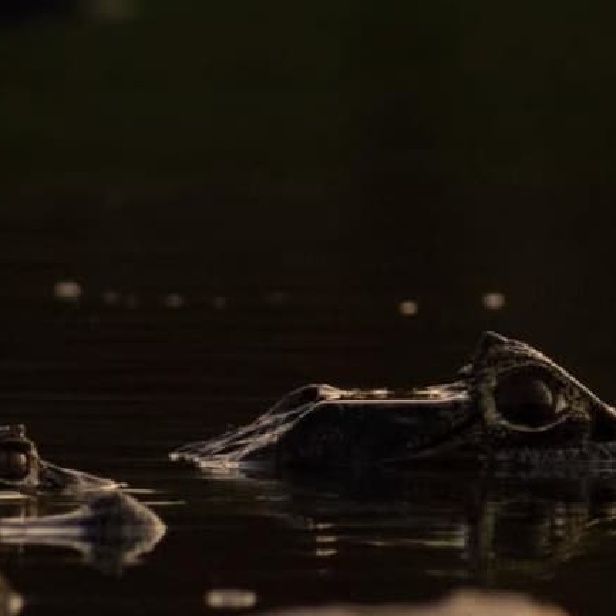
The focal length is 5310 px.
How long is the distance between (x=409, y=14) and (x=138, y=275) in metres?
19.6

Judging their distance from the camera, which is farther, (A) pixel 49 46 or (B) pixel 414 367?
(A) pixel 49 46

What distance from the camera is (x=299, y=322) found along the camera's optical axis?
71.6ft

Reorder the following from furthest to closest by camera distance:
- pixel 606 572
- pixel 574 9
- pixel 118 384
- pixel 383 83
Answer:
pixel 574 9 > pixel 383 83 > pixel 118 384 > pixel 606 572

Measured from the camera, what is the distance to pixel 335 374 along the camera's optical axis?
20.1 metres

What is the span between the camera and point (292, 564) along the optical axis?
51.1 ft

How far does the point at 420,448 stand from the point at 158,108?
54.1ft

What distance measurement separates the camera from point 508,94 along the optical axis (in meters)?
34.9

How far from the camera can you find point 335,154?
1203 inches

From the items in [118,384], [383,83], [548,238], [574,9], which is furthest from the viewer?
[574,9]

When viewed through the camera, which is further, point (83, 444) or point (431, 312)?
point (431, 312)

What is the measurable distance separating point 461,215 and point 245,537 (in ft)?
35.6

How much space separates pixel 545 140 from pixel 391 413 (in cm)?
1403

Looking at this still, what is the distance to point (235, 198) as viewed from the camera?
27.6m

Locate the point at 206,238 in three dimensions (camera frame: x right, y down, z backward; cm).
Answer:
(-48, -33, -2546)

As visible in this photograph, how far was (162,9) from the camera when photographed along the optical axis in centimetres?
4469

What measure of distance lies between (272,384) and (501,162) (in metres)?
10.3

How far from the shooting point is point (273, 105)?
112ft

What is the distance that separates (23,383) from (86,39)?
2124cm

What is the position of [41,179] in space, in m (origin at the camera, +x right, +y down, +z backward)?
(-1.45, -0.70, -28.96)

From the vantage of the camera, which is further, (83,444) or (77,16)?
(77,16)

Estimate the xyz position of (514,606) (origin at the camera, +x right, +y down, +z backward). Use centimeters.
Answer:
(49, 71, -1257)

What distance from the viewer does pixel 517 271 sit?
24.1m
